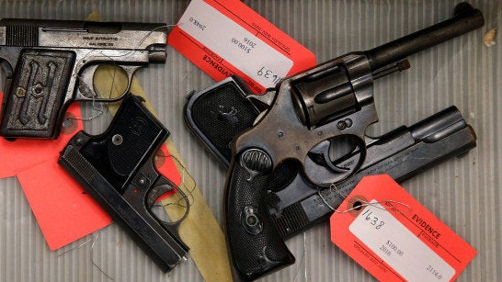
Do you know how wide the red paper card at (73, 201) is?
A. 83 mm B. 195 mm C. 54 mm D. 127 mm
C. 54 mm
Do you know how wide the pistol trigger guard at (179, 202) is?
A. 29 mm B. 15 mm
A. 29 mm
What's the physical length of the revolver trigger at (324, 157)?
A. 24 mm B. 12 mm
A. 24 mm
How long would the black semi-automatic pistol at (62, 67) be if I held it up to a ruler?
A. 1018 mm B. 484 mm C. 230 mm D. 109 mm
D. 109 mm
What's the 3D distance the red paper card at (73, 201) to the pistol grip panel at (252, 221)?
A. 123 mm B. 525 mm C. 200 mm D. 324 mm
A. 123 mm
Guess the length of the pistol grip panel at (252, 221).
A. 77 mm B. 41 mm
A. 77 mm
